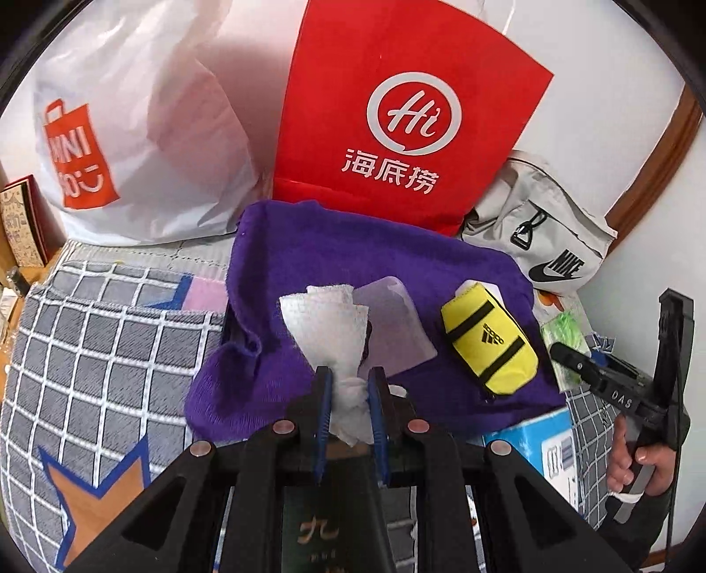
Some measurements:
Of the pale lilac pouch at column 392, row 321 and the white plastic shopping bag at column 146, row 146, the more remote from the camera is the pale lilac pouch.
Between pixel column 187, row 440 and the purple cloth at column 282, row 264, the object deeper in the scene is the purple cloth at column 282, row 264.
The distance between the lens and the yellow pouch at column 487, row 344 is 22.4 centimetres.
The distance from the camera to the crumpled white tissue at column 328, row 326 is 14.1 centimetres.
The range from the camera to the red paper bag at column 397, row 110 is 18.6 centimetres.
